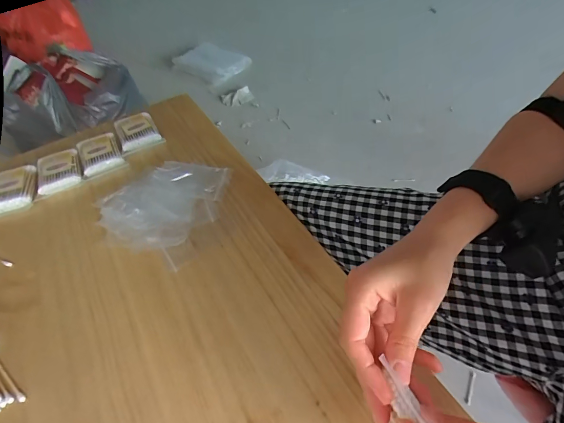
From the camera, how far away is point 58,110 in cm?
104.7

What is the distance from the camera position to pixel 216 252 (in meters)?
0.38

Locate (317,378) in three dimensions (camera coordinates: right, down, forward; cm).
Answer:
(3.2, 15.0, 28.6)

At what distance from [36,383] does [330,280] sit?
0.30 metres

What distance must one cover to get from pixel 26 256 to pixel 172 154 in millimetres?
230

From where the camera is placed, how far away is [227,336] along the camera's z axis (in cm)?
31.2

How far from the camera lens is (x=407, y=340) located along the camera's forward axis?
21.9 cm

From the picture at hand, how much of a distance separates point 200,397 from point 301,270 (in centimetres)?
15.5

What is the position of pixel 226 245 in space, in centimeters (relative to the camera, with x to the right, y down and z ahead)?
(-6.6, 4.1, 38.1)

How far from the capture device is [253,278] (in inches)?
13.84

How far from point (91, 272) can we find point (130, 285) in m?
0.05

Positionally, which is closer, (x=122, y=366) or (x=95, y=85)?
(x=122, y=366)

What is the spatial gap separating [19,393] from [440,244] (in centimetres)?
39.2

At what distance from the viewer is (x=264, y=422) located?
0.27 meters

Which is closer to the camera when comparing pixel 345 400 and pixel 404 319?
pixel 404 319

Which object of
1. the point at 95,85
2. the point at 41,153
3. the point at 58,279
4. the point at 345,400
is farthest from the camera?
the point at 95,85

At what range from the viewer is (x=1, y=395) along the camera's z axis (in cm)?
28.9

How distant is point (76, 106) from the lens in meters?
1.05

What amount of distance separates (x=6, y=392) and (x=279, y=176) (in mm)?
709

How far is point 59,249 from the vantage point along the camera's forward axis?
1.287 ft

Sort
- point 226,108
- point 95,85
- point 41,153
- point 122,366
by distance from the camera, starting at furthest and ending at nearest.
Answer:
point 226,108
point 95,85
point 41,153
point 122,366

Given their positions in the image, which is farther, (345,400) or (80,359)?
(80,359)

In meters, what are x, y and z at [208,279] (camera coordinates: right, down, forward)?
(-0.081, 0.075, 0.352)
